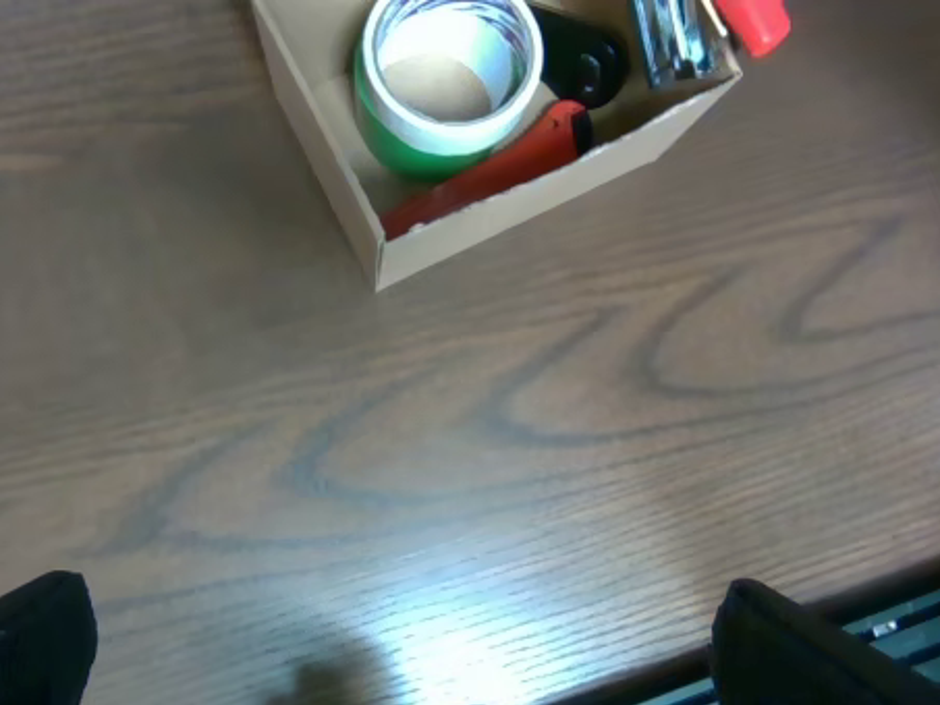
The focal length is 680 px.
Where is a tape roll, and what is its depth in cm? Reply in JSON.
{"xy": [480, 32], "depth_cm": 35.7}
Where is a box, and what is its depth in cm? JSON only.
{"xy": [308, 30], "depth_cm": 36.8}
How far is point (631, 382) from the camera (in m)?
0.40
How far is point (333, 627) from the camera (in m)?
0.37
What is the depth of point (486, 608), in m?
0.38
